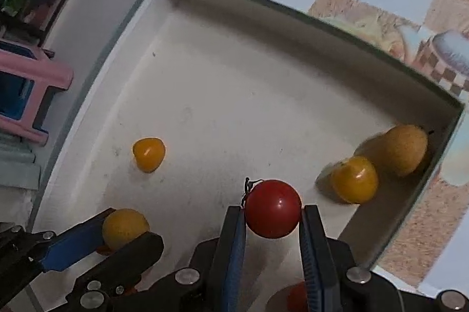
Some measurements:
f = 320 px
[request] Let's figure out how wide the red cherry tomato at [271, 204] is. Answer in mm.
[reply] I'd estimate 22 mm.
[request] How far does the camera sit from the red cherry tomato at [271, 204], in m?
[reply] 0.115 m, roughly.
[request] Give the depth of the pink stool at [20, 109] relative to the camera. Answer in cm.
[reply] About 106.1 cm.
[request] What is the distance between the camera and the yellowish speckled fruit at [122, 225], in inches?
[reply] I'd estimate 5.8 in.
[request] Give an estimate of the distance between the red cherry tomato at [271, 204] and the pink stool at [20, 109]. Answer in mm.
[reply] About 1458 mm, straight-line.
